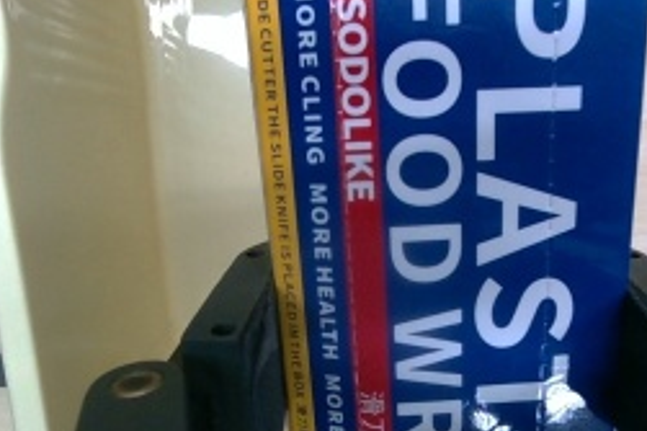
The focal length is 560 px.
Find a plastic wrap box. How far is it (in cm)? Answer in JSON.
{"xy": [467, 233], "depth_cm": 8.1}
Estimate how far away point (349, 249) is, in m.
0.081
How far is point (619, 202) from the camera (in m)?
0.081
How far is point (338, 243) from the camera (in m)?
0.081
